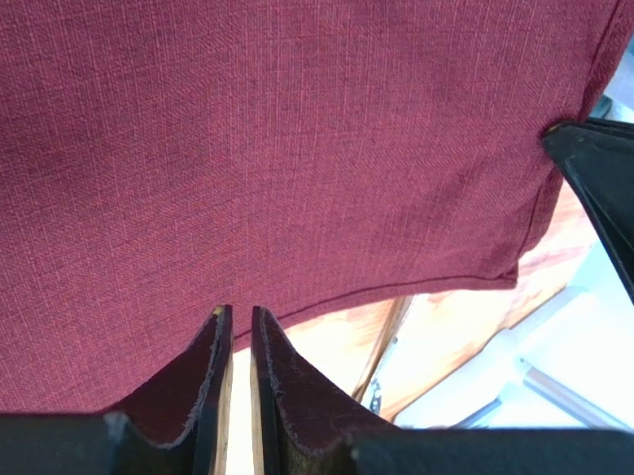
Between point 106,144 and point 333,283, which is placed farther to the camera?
point 333,283

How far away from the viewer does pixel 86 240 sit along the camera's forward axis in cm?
17.0

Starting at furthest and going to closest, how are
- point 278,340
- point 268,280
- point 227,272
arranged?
point 268,280, point 227,272, point 278,340

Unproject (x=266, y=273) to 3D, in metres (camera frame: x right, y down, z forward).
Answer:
(-0.025, 0.017, 0.249)

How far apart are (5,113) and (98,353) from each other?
0.103 metres

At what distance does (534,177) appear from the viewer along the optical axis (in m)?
0.278

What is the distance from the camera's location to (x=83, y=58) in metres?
0.140

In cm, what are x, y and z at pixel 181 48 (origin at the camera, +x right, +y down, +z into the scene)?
(-4.2, -5.9, 16.1)

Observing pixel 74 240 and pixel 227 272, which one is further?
pixel 227 272

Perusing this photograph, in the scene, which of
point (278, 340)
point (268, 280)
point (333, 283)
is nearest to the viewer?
point (278, 340)

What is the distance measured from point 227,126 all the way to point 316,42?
0.044 meters

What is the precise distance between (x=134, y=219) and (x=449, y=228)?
177 mm

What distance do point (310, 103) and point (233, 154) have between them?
0.036m

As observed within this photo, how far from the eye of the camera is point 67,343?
0.185 metres

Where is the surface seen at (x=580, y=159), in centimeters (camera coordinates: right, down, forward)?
(10.1, -3.0, 22.0)

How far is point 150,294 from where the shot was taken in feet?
0.663

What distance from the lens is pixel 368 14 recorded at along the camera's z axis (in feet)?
0.649

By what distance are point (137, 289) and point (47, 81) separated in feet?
0.287

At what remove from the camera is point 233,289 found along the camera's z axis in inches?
9.34

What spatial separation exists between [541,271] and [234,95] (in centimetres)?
48.9

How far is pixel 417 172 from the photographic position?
25.9cm

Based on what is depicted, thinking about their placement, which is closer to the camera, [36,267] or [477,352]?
[36,267]

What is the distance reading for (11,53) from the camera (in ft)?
0.414
